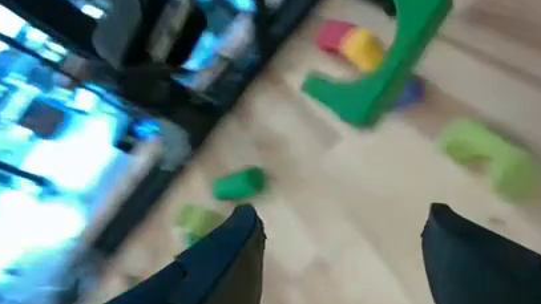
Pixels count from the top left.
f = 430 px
Prompt: What forward advance puts the fingertips level with the green block @ (471,142)? Roughly is fine.
Response: 18 cm

Prompt: Before grasping the green block @ (471,142), should you move the gripper right? Return a boolean.
Response: true

